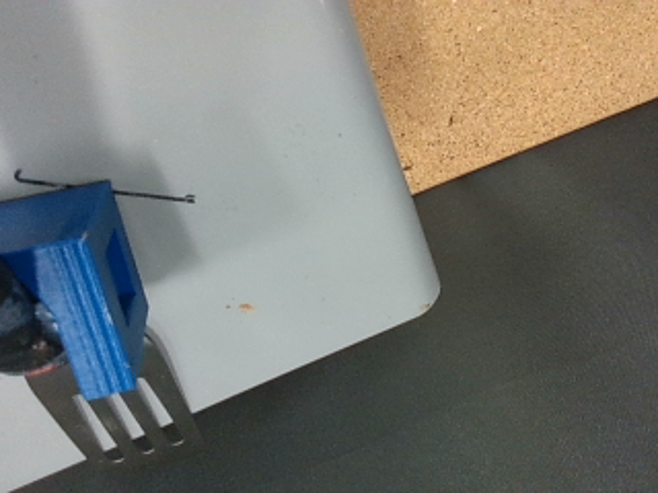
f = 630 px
Prompt: If I drew a straight line from point (221, 426) to point (216, 58), how long would it be in inches? Return JSON.
Response: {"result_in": 12.0}

Prompt: Can you tell how far point (46, 33) is from the camera in inches? Return JSON.
Response: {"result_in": 5.5}

Prompt: Can you tell me whether point (112, 452) or point (216, 58) is closer to the camera? Return JSON.
Response: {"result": "point (216, 58)"}

Prompt: What's the z-distance of point (99, 446) from the camera in inches? Return JSON.
Response: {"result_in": 9.2}

